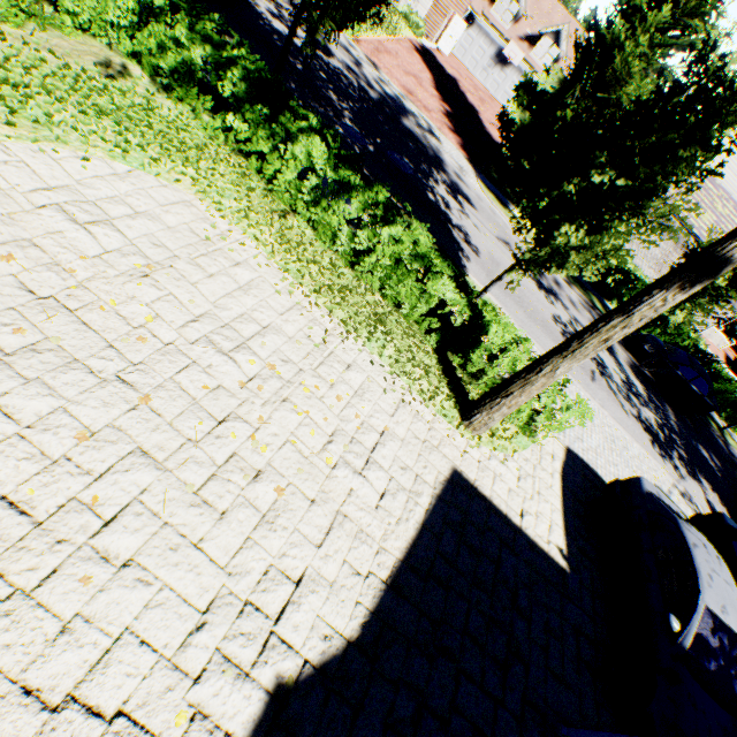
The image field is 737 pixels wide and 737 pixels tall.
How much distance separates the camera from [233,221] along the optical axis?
6645 millimetres

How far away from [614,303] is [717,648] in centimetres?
1957

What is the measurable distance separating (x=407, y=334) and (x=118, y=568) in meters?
6.01

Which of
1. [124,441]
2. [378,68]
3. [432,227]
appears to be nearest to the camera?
[124,441]

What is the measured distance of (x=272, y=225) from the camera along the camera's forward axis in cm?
714

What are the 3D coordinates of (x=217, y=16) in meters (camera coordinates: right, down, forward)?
(-2.99, -6.95, 7.28)

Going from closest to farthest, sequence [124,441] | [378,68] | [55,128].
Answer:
[124,441] → [55,128] → [378,68]

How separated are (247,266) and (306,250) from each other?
155cm

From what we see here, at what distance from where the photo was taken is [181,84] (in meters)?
7.27

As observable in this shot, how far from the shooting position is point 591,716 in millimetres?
5359

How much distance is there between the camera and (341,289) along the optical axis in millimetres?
7320

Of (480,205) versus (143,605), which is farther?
(480,205)

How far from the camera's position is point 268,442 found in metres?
4.75

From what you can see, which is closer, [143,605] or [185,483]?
[143,605]

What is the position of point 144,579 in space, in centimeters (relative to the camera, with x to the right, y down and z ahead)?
(-203, 192, 335)

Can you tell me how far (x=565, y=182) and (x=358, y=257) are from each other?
4823mm

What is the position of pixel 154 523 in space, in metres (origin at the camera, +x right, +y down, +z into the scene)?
(-2.10, 1.52, 3.62)

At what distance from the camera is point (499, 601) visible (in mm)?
5508

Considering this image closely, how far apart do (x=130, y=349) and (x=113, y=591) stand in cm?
254

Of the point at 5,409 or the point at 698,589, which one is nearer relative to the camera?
the point at 5,409

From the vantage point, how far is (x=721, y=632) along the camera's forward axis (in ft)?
18.9

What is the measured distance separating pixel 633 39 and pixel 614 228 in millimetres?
14735

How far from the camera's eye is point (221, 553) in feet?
12.5
